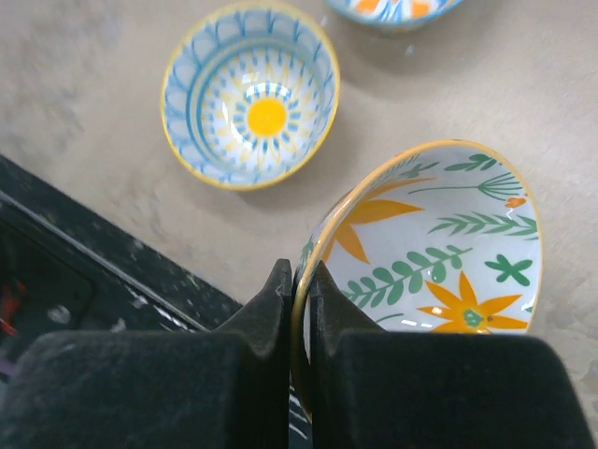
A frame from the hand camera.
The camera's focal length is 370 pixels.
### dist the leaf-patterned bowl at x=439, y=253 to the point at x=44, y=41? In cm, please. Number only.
39.3

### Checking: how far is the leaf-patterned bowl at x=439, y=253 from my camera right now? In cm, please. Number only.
16.8

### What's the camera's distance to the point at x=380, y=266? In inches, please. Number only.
6.5

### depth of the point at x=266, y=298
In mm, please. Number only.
101

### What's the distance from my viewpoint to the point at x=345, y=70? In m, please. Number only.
0.280

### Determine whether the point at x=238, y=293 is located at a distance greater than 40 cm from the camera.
no

